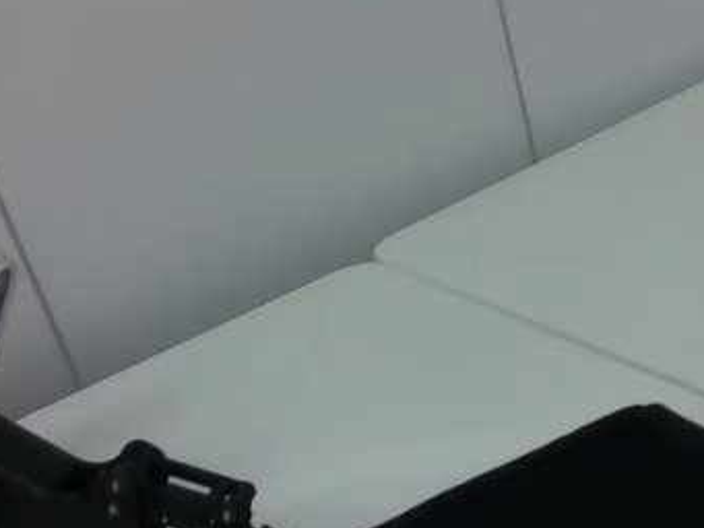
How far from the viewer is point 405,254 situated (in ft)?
2.84

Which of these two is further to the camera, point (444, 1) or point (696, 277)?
point (444, 1)

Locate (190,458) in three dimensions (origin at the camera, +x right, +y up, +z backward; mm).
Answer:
(-88, -107, -682)

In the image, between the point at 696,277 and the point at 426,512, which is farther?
the point at 696,277

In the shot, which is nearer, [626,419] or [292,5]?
[626,419]

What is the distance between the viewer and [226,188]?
0.88m

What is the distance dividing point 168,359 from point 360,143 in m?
0.22

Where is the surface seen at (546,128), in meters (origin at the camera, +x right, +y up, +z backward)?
(0.153, 0.106, -0.982)

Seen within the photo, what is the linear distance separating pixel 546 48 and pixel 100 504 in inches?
24.02

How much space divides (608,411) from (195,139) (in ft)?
1.26

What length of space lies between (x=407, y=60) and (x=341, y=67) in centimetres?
5.3

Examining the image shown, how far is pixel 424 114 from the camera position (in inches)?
36.80

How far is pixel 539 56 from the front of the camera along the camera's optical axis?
37.92 inches

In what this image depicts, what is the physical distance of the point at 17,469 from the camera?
0.47 meters

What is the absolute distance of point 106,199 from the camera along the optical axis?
0.85 meters

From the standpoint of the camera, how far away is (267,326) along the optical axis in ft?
2.69

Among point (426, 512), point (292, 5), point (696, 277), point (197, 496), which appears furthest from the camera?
point (292, 5)

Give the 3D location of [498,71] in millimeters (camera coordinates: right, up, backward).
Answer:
(111, 146, -951)

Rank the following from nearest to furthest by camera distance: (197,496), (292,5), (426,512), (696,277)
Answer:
1. (197,496)
2. (426,512)
3. (696,277)
4. (292,5)

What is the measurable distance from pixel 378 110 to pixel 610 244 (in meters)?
0.22

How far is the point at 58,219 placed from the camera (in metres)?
0.84

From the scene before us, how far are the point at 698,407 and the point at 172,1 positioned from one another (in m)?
0.45

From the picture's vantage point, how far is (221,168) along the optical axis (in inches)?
34.58
